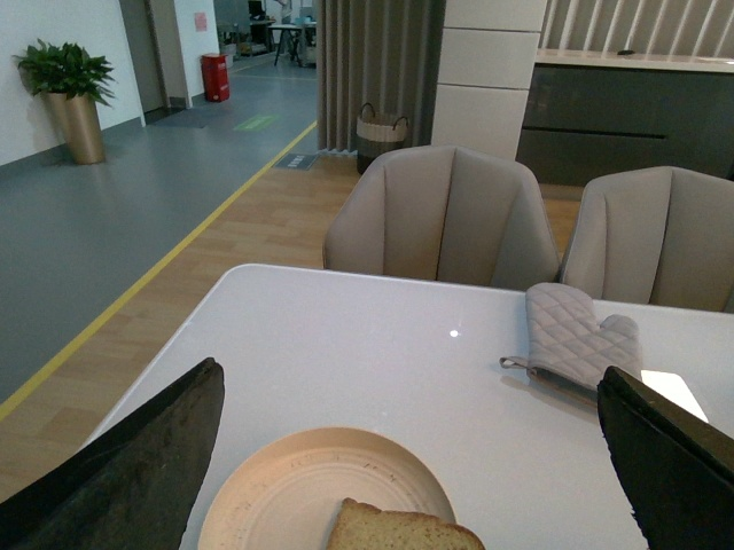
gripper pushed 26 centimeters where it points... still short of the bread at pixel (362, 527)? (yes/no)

No

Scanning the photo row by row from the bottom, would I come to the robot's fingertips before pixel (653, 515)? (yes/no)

No

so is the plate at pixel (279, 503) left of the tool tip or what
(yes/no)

Yes

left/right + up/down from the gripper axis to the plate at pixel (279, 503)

9.2 centimeters left, then 33.3 centimeters down

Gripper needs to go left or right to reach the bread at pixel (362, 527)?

Left

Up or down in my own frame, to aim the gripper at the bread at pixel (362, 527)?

Down

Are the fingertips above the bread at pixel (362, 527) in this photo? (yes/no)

Yes

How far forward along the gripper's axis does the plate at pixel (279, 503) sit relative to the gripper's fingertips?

~19.3 centimeters

